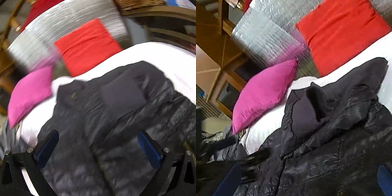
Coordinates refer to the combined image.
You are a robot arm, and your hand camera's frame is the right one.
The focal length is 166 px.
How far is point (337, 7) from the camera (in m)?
0.609
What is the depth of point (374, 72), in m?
0.275
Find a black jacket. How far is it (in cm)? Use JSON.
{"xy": [331, 187], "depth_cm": 19.3}
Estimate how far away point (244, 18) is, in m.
0.833
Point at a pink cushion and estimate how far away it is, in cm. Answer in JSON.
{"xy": [264, 91], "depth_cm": 65.0}
